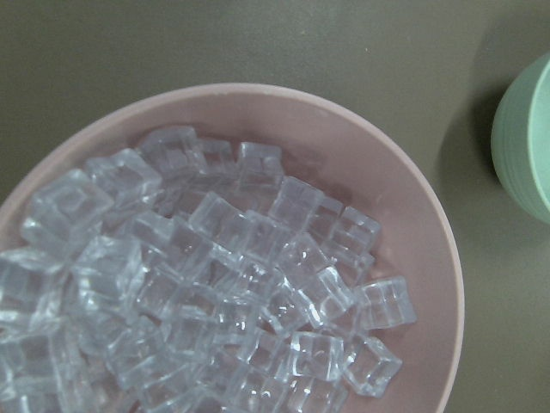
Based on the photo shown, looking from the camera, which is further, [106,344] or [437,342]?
[437,342]

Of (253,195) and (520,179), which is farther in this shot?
(520,179)

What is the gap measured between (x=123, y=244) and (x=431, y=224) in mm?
138

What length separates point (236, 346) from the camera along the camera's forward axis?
0.676 feet

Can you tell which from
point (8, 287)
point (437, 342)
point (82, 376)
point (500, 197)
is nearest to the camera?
point (8, 287)

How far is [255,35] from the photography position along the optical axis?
0.25 m

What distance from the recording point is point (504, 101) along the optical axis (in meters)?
0.27

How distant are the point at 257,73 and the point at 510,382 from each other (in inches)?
12.66

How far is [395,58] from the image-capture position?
0.28m

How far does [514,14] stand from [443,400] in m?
0.29

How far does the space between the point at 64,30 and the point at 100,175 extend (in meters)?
0.11

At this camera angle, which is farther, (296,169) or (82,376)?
(296,169)

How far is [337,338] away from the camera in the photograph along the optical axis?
0.22m

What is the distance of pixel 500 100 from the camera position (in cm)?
30.5

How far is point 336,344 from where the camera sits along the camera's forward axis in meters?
0.22

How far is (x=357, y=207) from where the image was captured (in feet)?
0.71

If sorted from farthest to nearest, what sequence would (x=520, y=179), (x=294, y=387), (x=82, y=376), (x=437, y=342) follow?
(x=520, y=179), (x=294, y=387), (x=437, y=342), (x=82, y=376)

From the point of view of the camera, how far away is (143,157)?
174 millimetres

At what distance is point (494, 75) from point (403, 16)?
3.47 inches

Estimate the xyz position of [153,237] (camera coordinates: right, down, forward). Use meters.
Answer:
(-0.056, 0.015, 0.181)

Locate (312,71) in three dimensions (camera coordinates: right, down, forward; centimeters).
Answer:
(2.4, -8.7, 25.9)

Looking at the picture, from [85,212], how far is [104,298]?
39 millimetres

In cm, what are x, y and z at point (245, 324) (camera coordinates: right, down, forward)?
(-1.6, 6.2, 20.5)
